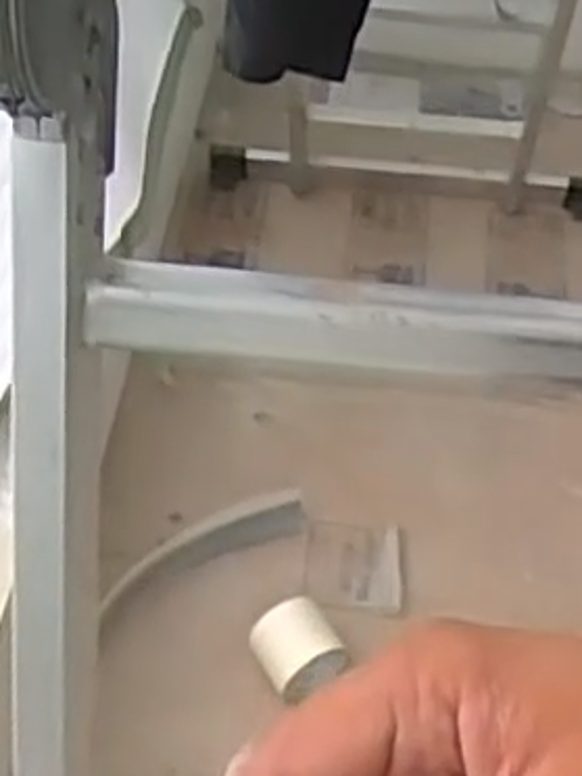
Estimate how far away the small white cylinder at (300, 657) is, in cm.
137.5
